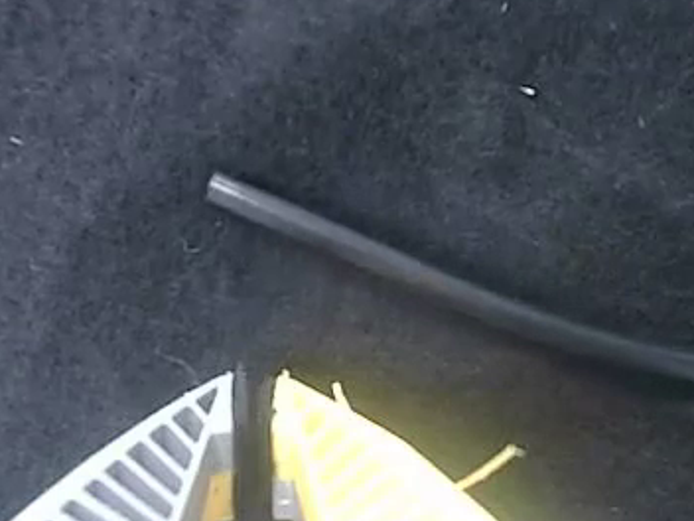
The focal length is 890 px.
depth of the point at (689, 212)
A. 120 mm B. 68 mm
A

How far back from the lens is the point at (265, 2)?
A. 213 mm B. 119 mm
B

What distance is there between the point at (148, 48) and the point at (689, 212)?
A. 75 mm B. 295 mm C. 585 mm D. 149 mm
A

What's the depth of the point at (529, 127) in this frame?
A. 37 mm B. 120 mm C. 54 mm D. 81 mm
B

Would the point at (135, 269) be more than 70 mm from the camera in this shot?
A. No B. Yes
B

